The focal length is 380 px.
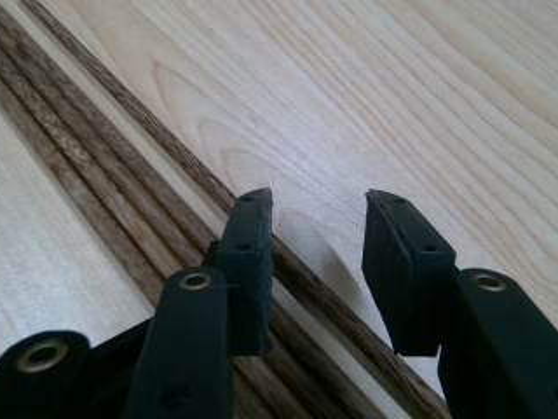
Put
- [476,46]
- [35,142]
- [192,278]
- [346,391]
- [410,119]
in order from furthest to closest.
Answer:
[476,46], [410,119], [35,142], [346,391], [192,278]

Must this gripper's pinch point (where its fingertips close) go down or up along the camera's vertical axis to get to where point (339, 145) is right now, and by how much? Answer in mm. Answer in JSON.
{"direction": "up", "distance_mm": 29}

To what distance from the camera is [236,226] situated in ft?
0.261

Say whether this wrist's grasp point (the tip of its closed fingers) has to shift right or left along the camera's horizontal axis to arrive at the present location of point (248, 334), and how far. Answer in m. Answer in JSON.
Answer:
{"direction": "left", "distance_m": 0.018}

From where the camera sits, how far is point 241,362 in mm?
100

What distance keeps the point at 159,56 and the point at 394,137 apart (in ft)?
0.308

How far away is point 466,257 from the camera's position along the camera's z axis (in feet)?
0.401

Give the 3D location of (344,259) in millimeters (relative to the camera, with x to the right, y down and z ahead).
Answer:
(20, 15, 118)

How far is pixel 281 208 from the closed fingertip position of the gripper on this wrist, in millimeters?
17

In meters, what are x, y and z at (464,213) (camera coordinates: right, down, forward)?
(0.064, 0.002, 0.129)

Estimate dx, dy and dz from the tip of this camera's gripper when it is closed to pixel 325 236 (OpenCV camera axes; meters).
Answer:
(0.003, 0.002, 0.008)

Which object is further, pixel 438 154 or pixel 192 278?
pixel 438 154

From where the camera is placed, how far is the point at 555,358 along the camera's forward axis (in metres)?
0.051

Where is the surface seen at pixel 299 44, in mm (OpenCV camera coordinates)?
(8, -67, 154)

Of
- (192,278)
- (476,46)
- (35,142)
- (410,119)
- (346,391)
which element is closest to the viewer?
(192,278)

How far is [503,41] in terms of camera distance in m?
0.168

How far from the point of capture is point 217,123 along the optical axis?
0.441 feet

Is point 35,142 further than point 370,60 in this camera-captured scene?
No

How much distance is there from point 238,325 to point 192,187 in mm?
61

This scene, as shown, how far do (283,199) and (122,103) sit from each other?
66 mm

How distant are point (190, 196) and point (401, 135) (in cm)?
8.0

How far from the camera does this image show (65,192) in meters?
0.118

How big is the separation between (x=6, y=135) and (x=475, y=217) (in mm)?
158

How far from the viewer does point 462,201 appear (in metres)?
0.131

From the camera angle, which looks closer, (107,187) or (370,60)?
(107,187)

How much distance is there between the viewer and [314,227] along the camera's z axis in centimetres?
12.1
